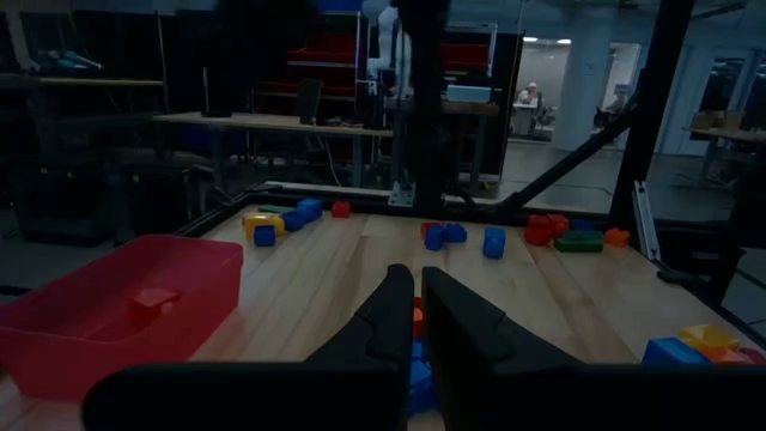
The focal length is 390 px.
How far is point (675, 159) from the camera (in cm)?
451.7
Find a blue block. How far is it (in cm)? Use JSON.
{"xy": [668, 351], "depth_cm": 34.7}
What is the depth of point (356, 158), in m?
3.265
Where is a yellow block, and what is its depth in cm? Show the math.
Location: (703, 335)
Endpoints: (679, 336), (734, 338)
Apparent size = sqrt((734 - 679)^2 + (338 - 336)^2) = 55 px
Actual size: about 5.1 cm
Depth = focal length * actual size / apparent size = 390 * 5.1 / 55 = 36.2 cm
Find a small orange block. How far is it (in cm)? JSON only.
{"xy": [618, 237], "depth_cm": 68.0}
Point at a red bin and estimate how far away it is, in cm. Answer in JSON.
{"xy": [89, 305], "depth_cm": 37.7}
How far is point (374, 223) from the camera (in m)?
0.727
